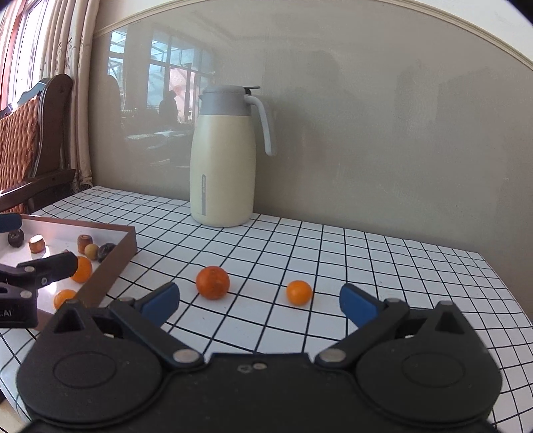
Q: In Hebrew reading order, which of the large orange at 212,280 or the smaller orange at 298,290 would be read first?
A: the smaller orange
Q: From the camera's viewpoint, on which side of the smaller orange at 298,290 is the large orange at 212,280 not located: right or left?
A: right
